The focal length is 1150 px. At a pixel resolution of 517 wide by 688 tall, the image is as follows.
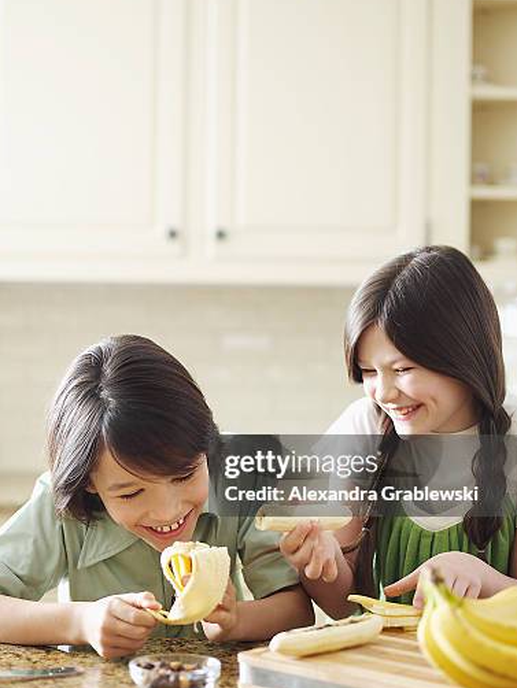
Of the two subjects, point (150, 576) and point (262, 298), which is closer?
point (150, 576)

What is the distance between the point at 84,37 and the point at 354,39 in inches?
26.5

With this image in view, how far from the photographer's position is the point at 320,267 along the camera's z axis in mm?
2879

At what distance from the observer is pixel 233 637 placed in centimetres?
126

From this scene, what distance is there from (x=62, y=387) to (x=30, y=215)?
5.26ft

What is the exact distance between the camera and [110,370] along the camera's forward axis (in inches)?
49.6

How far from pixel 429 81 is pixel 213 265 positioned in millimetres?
714

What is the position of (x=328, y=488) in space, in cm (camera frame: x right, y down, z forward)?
(8, 17, 134)

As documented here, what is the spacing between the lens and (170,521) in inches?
49.3

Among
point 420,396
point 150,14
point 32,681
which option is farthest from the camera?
point 150,14

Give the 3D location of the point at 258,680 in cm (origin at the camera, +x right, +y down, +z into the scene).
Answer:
(0, 30, 104)

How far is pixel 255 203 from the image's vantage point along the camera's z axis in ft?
9.37

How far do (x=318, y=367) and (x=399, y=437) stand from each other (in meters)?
1.78

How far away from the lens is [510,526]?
1.37 meters

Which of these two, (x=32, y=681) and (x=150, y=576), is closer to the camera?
(x=32, y=681)

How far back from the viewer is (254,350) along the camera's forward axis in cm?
322

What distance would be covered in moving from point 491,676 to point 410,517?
463 mm

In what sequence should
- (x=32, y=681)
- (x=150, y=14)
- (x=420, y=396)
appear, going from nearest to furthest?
(x=32, y=681), (x=420, y=396), (x=150, y=14)

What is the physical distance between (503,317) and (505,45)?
730 millimetres

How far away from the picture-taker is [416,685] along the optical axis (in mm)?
975

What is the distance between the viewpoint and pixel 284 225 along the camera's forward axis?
2.86 metres

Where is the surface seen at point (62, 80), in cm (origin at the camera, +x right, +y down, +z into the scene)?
(-49, -66, 284)

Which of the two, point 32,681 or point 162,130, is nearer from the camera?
point 32,681
